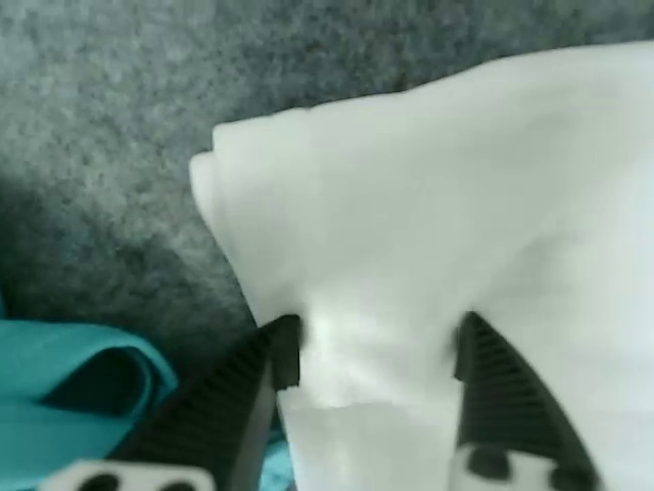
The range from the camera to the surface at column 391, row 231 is 4 inches.
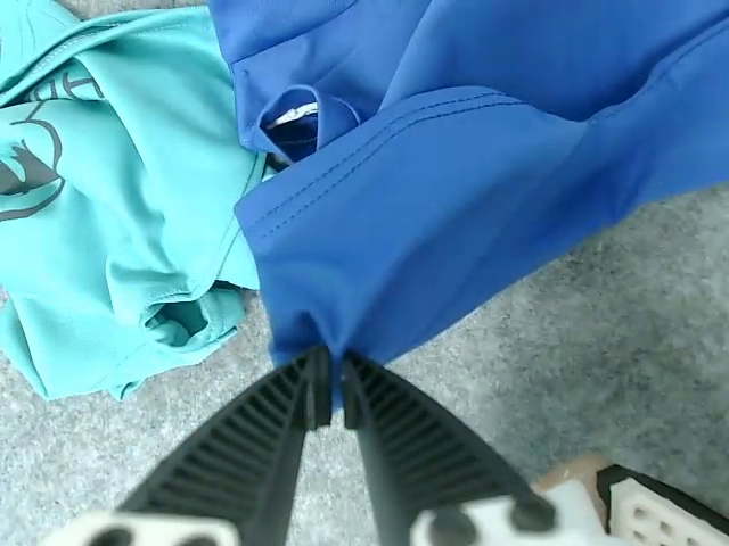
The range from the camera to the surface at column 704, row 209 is 8 inches.
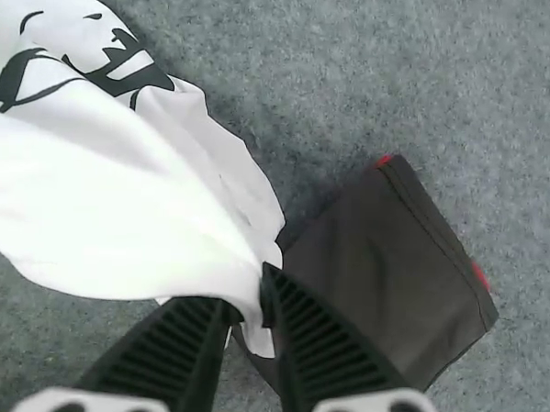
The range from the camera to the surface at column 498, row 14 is 13 inches.
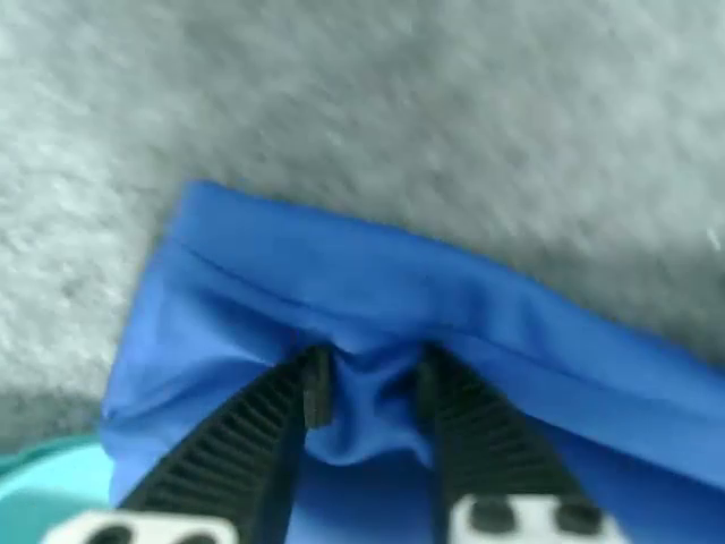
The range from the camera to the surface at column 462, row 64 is 4 inches.
